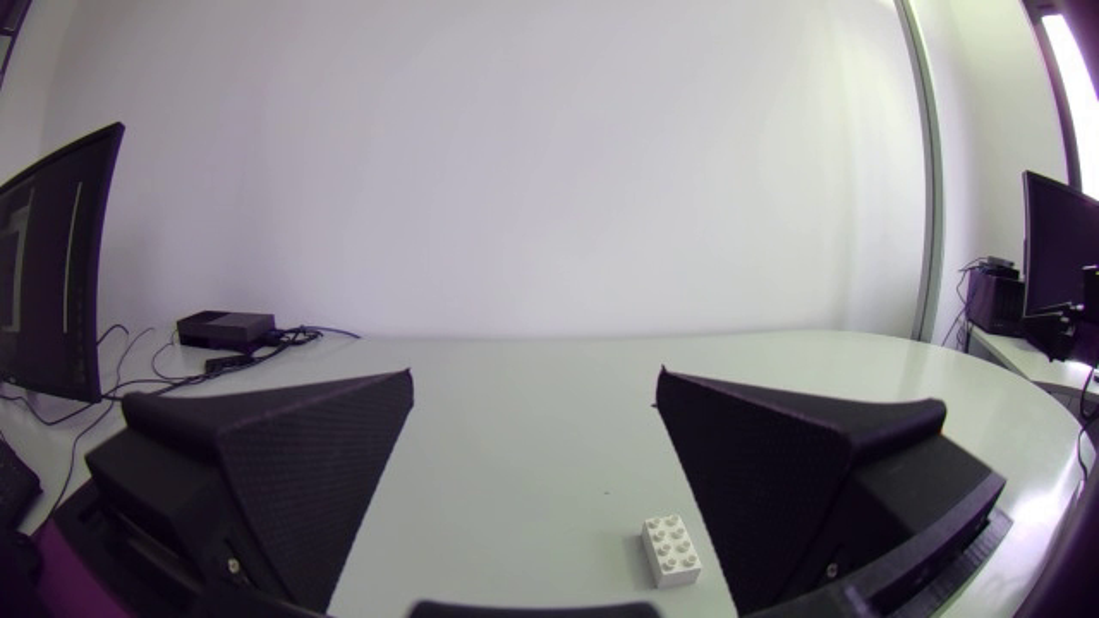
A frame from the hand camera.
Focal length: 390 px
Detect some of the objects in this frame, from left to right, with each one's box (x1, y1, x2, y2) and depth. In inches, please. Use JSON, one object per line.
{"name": "black box", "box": [177, 311, 275, 354], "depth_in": 24.2}
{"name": "white lego brick", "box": [641, 515, 702, 589], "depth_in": 8.7}

